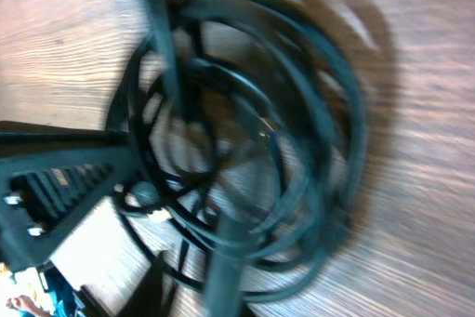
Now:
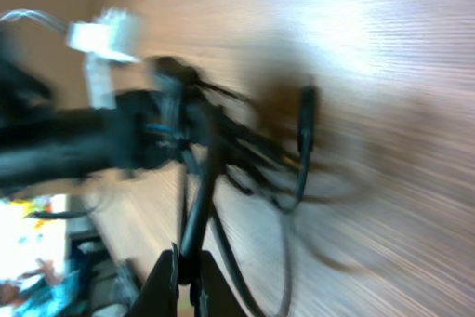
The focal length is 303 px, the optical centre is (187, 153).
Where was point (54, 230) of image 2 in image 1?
hidden
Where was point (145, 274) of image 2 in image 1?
[102, 300]
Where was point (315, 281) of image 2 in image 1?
[247, 284]
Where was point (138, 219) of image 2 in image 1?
[76, 244]
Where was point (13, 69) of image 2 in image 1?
moved
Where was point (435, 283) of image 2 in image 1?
[367, 267]
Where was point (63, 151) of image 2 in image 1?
moved
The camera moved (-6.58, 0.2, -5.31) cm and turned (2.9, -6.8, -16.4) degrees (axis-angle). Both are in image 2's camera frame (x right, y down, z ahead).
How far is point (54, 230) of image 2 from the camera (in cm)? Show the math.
Same point in image 1: hidden, so can't triangulate
Estimated depth ≈ 213.2 cm
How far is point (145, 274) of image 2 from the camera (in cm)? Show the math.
Same point in image 1: (102, 300)
Lens distortion: small
With the camera's turn undone = (102, 300) rotated by (-2.9, 6.8, 16.4) degrees = (98, 289)
Shift in x = 98 - 145 = -47 px
Pixels from centre = 98 - 187 = -89 px
Depth = (focal length · move right - pixels from centre · move ahead) / shift = (303 · (-6.58) - (-89) · (-5.31)) / (-47) = (-1993.74 - 472.59) / (-47) = -2466.33 / (-47) = 52.5 cm
